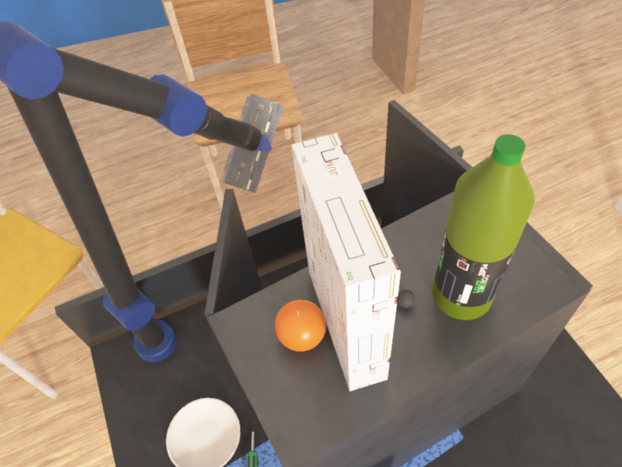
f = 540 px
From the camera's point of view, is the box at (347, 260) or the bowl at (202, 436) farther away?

The bowl.

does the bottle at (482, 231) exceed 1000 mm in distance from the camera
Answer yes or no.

No.

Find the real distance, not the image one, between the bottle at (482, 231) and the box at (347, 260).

184 mm.

